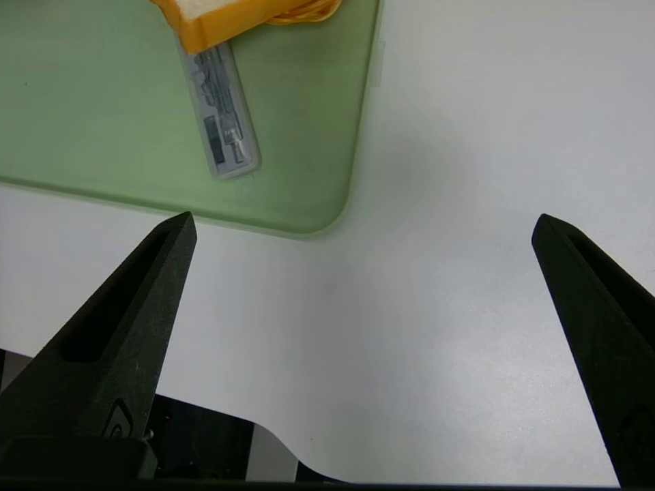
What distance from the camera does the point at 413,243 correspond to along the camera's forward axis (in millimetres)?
298

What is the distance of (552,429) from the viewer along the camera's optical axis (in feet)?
0.92

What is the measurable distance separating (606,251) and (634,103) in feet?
0.30

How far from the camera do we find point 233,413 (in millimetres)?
331

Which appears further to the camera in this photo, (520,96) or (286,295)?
(286,295)

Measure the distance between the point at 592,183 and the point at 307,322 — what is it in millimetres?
206

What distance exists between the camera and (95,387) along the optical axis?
0.07 m

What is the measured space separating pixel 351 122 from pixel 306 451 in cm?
23.6

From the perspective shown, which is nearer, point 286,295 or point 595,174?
point 595,174

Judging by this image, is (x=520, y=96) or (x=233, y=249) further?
(x=233, y=249)

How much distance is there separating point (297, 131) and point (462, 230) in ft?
0.43

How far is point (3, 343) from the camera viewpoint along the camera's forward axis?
1.242 feet

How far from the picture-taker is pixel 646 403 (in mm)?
72

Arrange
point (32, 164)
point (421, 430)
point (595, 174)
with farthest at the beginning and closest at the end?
1. point (32, 164)
2. point (421, 430)
3. point (595, 174)

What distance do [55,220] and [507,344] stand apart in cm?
36.0

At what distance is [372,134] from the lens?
303 millimetres

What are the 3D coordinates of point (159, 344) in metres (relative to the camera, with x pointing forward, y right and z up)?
(0.102, -0.039, -0.023)

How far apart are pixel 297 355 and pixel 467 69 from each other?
0.23 m

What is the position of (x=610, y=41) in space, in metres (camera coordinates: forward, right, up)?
(0.270, 0.173, 0.125)

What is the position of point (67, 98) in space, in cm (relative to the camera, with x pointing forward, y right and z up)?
(35.6, -21.1, 11.9)

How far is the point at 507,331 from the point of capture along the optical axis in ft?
0.94

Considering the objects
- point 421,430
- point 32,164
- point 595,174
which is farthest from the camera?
point 32,164

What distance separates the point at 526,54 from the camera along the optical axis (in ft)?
0.92
